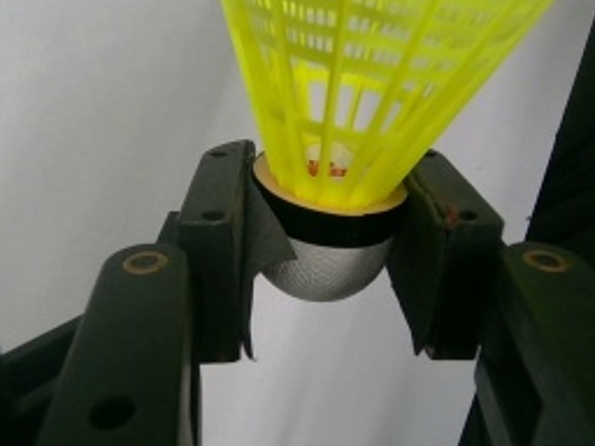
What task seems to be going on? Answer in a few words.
gripping a shuttlecock

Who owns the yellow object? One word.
Unknown

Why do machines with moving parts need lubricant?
Lubricant reduces friction and wear between parts that rub together.

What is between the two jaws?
It is a yellow shuttlecock with a silvery rounded base.

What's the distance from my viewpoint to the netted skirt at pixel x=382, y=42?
7.1 cm

